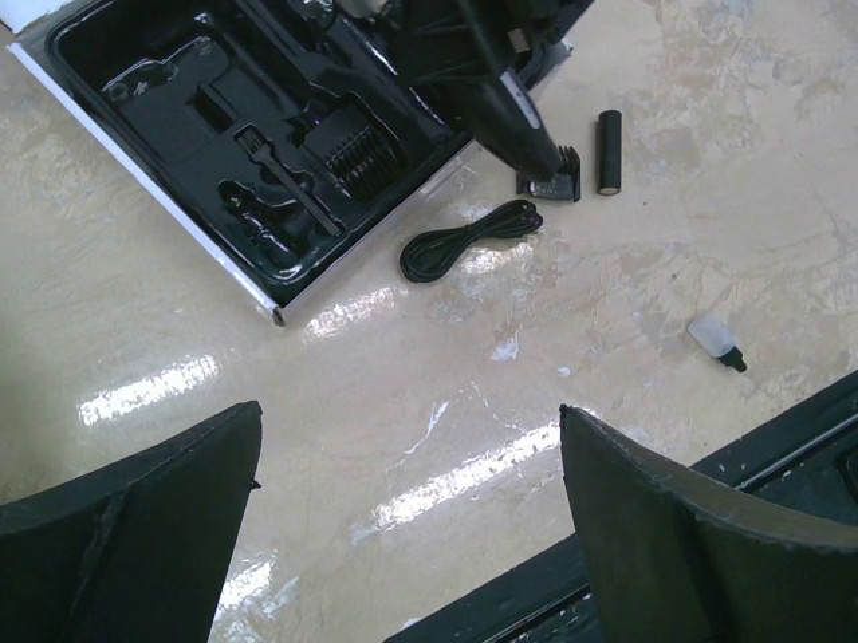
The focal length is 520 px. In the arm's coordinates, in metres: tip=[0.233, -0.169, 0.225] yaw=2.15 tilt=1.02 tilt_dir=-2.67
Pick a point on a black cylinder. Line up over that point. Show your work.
Black cylinder: pixel (609, 119)
Where the gripper would land: (363, 413)
Error right in the image ≈ 0.187 m
Error up in the image ≈ 0.230 m
Image right, in the arm's axes = (cos(yaw), sin(yaw)) = (cos(2.15), sin(2.15)) = (-0.547, 0.837)
Image up, in the arm's axes = (-sin(yaw), cos(yaw)) = (-0.837, -0.547)
Move = error right * image right + error up * image up = 0.187 * (-0.547, 0.837) + 0.230 * (-0.837, -0.547) = (-0.295, 0.031) m
Goal = tip + move = (0.233, -0.169) + (-0.295, 0.031) = (-0.062, -0.138) m
Length of the move = sqrt((-0.295)^2 + 0.031^2) = 0.297 m
Lined up to begin with (within 0.02 m)? 0.297 >= 0.02, so no
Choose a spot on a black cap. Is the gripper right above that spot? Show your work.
Black cap: pixel (733, 358)
Where the gripper would land: (363, 413)
Error right in the image ≈ 0.286 m
Error up in the image ≈ 0.043 m
Image right, in the arm's axes = (cos(yaw), sin(yaw)) = (cos(2.15), sin(2.15)) = (-0.547, 0.837)
Image up, in the arm's axes = (-sin(yaw), cos(yaw)) = (-0.837, -0.547)
Move = error right * image right + error up * image up = 0.286 * (-0.547, 0.837) + 0.043 * (-0.837, -0.547) = (-0.192, 0.216) m
Goal = tip + move = (0.233, -0.169) + (-0.192, 0.216) = (0.041, 0.047) m
Length of the move = sqrt((-0.192)^2 + 0.216^2) = 0.289 m
Lined up (within 0.02 m)? 0.289 >= 0.02, so no
